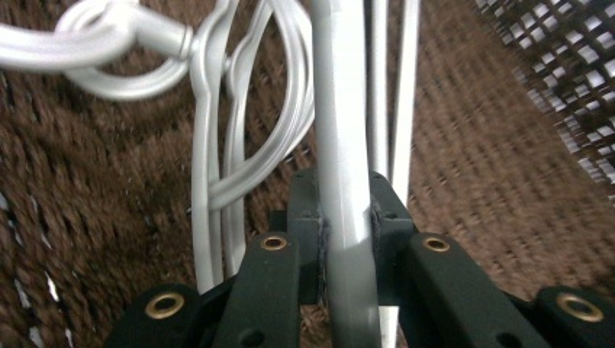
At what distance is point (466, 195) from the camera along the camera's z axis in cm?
18.6

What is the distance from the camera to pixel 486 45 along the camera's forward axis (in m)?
0.206

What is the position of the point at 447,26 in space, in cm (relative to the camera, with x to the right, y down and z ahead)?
(9.4, -9.8, 20.8)

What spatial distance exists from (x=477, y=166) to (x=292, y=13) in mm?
148

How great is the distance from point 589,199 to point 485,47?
11.4 centimetres

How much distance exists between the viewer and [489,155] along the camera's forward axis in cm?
19.1

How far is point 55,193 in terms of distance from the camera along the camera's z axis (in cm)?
16.4

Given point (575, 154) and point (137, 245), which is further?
point (575, 154)

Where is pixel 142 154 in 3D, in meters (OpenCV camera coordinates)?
(-0.091, -0.011, 0.174)

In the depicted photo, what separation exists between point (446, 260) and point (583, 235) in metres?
0.179

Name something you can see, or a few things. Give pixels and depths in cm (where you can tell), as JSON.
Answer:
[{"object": "basket floor", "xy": [466, 145], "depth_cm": 19.1}, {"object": "white hanger", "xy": [345, 174]}]

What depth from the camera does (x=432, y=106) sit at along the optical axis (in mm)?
196

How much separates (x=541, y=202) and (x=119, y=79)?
244mm

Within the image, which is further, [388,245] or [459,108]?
[459,108]

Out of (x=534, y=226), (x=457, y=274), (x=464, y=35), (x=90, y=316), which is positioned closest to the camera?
(x=457, y=274)

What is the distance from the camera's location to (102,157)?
0.171 metres

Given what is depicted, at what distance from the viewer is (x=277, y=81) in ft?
0.630

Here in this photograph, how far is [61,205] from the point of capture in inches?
6.44
